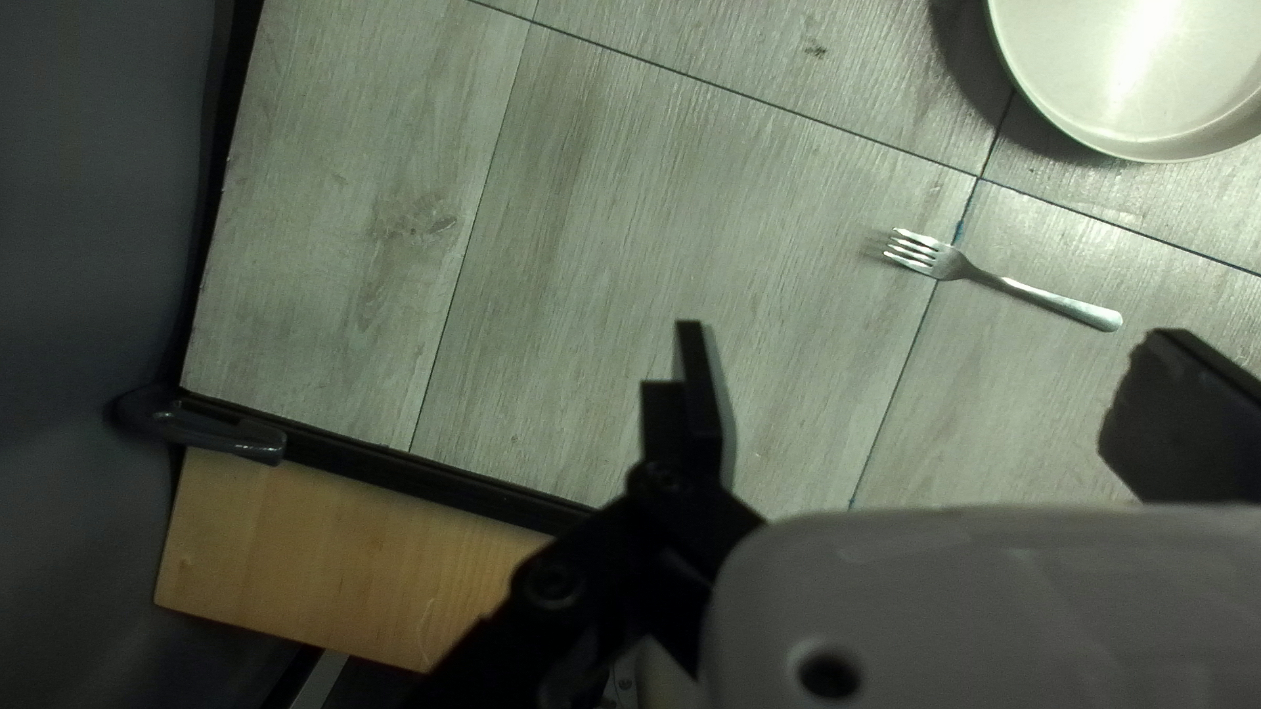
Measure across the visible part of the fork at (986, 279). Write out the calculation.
Real span ≈ 17.3 cm
Opposite edges: (889, 241), (1115, 330)
Span in pixels = √((1115 - 889)² + (330 - 241)²) = 243 px
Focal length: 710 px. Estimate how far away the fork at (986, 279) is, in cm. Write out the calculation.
Distance = focal length · real span / span in pixels = 710 · 17.3 / 243 = 50.5 cm
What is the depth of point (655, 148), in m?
0.454
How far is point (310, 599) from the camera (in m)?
0.501
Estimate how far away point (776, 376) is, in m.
0.484
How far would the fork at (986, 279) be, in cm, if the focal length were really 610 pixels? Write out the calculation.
Distance = focal length · real span / span in pixels = 610 · 17.3 / 243 = 43.4 cm
